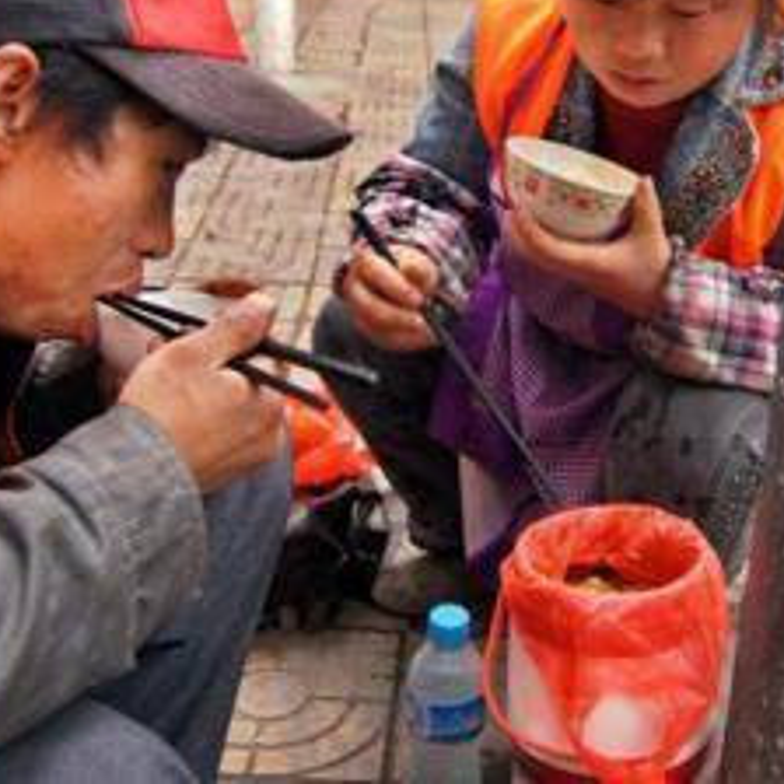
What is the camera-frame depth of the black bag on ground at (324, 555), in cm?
221.1
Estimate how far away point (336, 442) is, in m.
2.299
